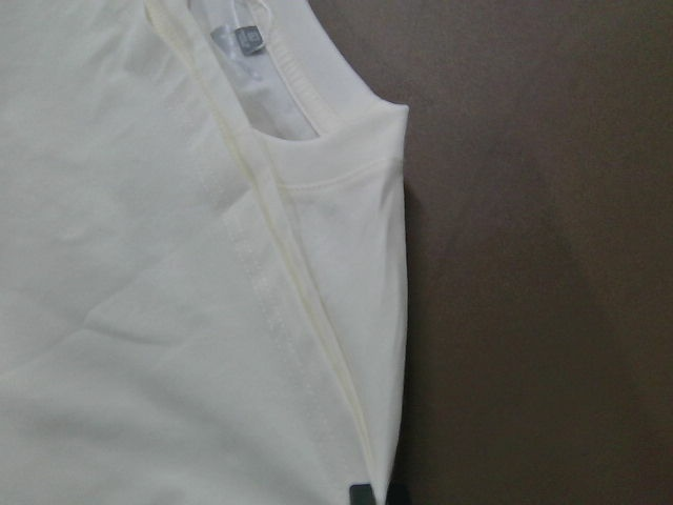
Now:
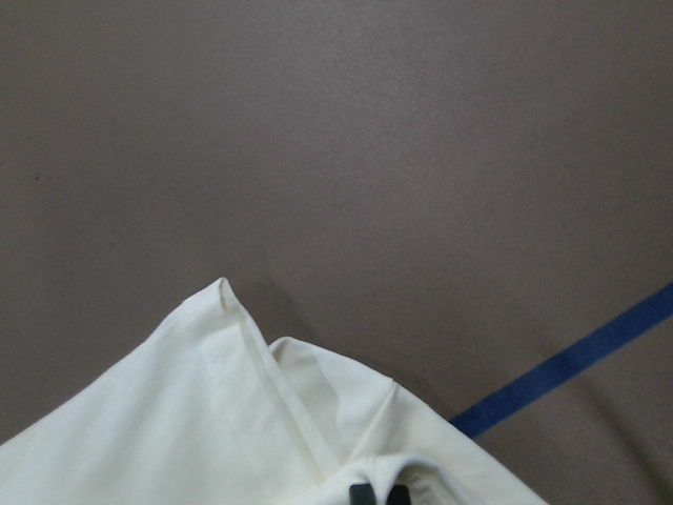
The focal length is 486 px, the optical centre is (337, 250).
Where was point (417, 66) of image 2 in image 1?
out of view
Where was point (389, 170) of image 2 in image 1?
out of view
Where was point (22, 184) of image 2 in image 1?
out of view
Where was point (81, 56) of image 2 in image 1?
out of view
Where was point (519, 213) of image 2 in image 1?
out of view
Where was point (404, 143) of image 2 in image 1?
out of view
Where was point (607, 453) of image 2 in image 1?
out of view
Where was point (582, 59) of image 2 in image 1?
out of view
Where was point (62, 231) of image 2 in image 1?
out of view
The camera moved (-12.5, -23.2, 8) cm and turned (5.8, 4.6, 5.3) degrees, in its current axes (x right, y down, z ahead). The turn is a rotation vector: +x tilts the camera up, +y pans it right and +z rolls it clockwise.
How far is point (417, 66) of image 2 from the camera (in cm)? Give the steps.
Same point in image 1: out of view, so can't triangulate
Estimated depth ≈ 21.0 cm
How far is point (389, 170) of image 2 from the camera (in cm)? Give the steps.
Same point in image 1: out of view, so can't triangulate
Estimated depth ≈ 20.3 cm
